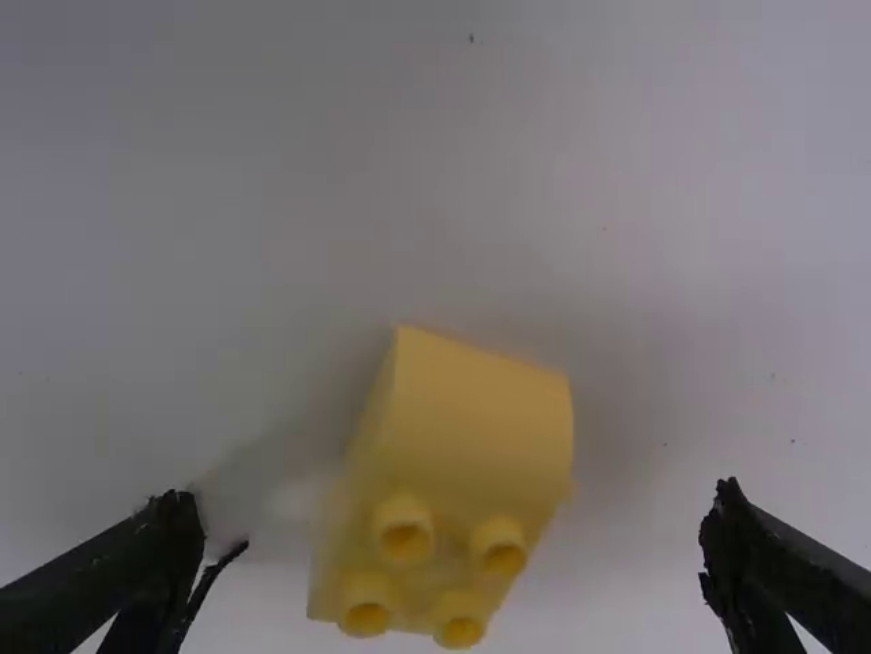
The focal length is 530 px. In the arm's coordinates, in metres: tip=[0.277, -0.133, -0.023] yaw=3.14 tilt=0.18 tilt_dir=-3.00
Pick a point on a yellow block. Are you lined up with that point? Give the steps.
Yellow block: at (477, 424)
Spot straight below the gripper: (449, 525)
Offset right in the picture ~ 0.003 m
Offset up in the picture ~ 0.026 m
Picture right, in the arm's axes = (cos(yaw), sin(yaw)) = (cos(3.14), sin(3.14)) = (-1.000, 0.002)
Picture up, in the arm's axes = (-sin(yaw), cos(yaw)) = (-0.002, -1.000)
Move = offset right * picture right + offset up * picture up = 0.003 * (-1.000, 0.002) + 0.026 * (-0.002, -1.000) = (-0.003, -0.026) m
Target = tip + move = (0.277, -0.133) + (-0.003, -0.026) = (0.274, -0.159) m
Length of the move = sqrt((-0.003)**2 + (-0.026)**2) = 0.026 m
Lined up (within 0.02 m)? 0.026 >= 0.02, so no
